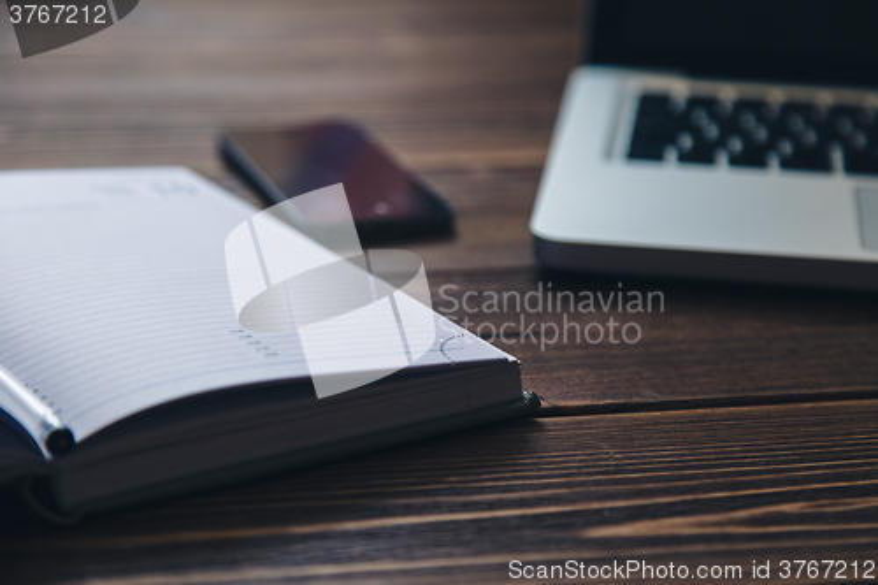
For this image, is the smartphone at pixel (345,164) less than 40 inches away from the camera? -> Yep.
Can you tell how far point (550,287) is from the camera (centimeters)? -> Approx. 51.6 centimeters.
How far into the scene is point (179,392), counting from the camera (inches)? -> Approx. 15.4 inches.
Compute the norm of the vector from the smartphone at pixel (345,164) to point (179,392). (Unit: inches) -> Approx. 8.9 inches.
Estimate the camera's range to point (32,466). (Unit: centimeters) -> Approx. 38.7 centimeters.
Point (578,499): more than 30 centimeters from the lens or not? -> Yep.
